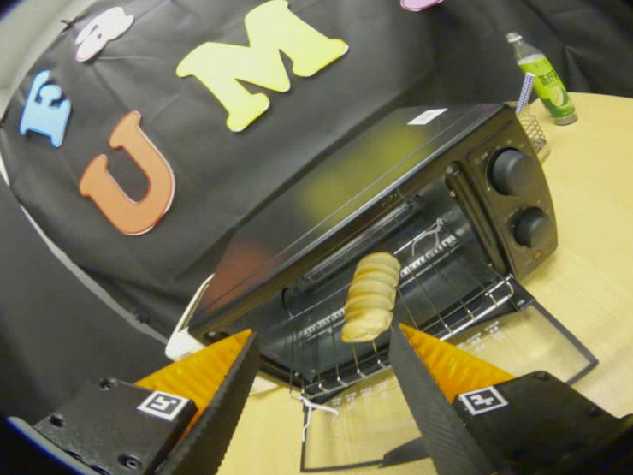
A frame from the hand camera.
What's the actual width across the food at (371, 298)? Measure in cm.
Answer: Around 4.4 cm, I'd say.
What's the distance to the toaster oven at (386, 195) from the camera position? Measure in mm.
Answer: It's roughly 169 mm from the lens.
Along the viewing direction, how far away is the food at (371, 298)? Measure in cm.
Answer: The food at (371, 298) sits about 23.4 cm away.
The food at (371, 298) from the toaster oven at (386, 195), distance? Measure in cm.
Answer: Approximately 11.2 cm.
